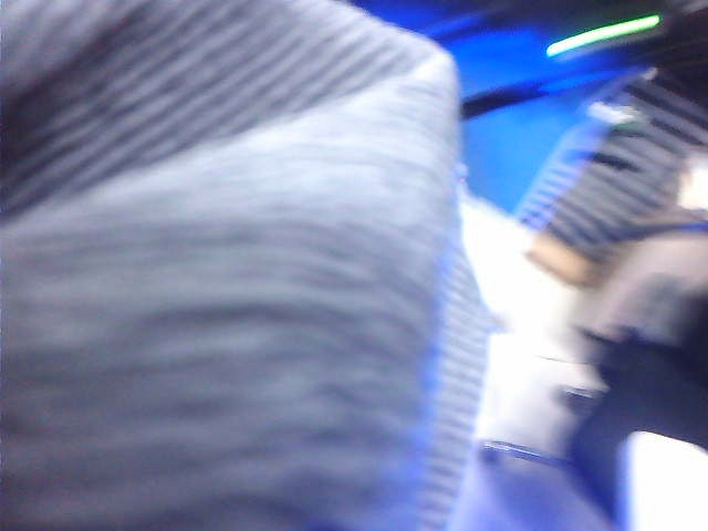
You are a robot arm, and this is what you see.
Question: More than 100 centimeters between the camera and pixel <417, 20>?
Answer: nope

Question: Let me know how far beyond pixel <624, 51> pixel <529, 152> sits along the viewing direction. Reply in plain English.
Answer: 11.6 centimeters more distance.

Question: Find the distance between pixel <530, 31> and the camera. Reply in plain English.
Answer: Looks like 58.8 centimeters.

Question: Find out if pixel <553, 31> is farther than 24 centimeters from the camera
Answer: yep

Question: Work out how far pixel <467, 79> is from the camera's viewpoint. Reply in plain English.
Answer: 64.8 centimeters, roughly.

Question: Depth estimate for pixel <540, 83>, please. Reply in plain English.
Answer: The depth is 61.6 centimeters.

Question: Estimate the distance that separates pixel <530, 31> and pixel <467, 79>. Reply in plain English.
Answer: Straight line: 9.1 centimeters.

